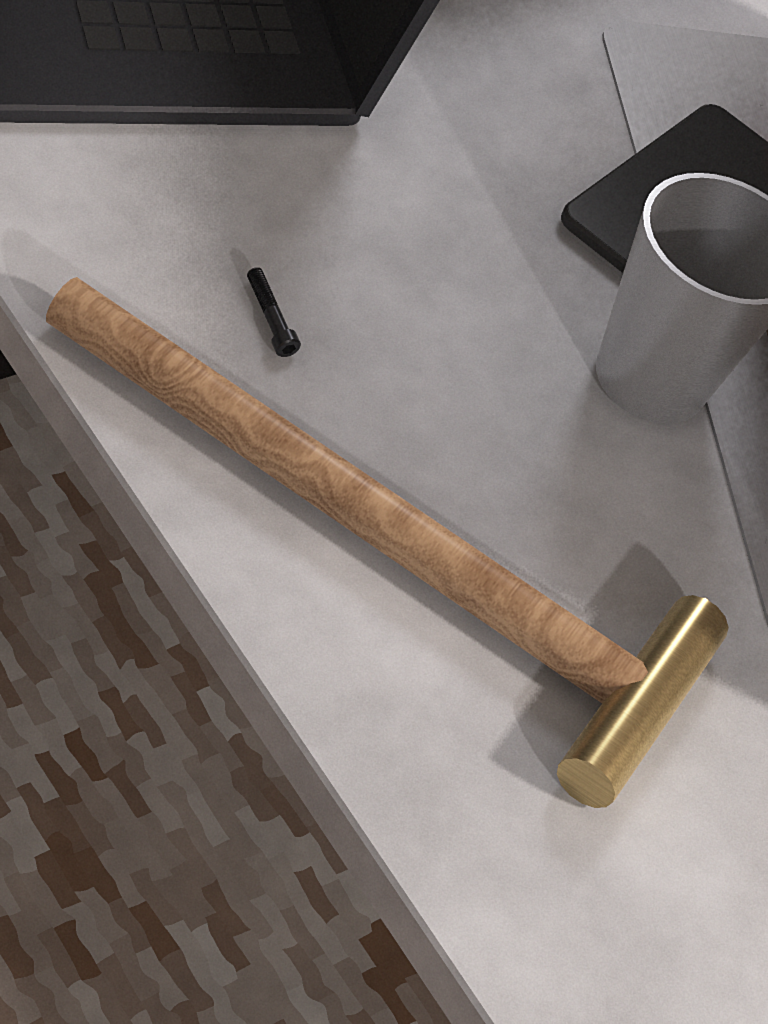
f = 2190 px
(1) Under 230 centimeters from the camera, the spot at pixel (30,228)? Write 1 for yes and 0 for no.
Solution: 1
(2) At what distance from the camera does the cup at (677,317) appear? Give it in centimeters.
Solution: about 98.4 centimeters
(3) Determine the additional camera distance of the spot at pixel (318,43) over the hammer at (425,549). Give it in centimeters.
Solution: about 19.9 centimeters
